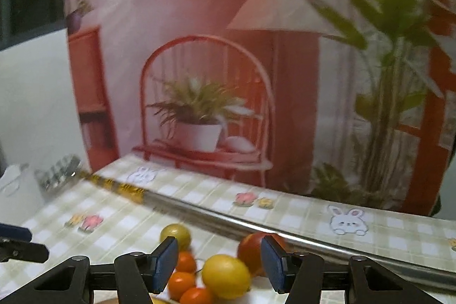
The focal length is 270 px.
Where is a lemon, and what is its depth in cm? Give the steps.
Location: (226, 275)
Endpoints: (209, 290), (244, 262)
Span in the image = √((244 - 209)² + (290 - 262)²) = 45 px
Actual span ≈ 5.5 cm
Depth = focal length × actual span / span in the image = 270 × 5.5 / 45 = 33.0 cm
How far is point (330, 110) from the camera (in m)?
0.61
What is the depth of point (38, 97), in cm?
113.0
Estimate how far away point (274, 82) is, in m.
0.63
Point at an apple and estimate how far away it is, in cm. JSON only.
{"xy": [252, 251], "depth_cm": 33.5}
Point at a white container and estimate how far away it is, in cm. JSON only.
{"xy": [8, 190], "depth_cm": 96.2}
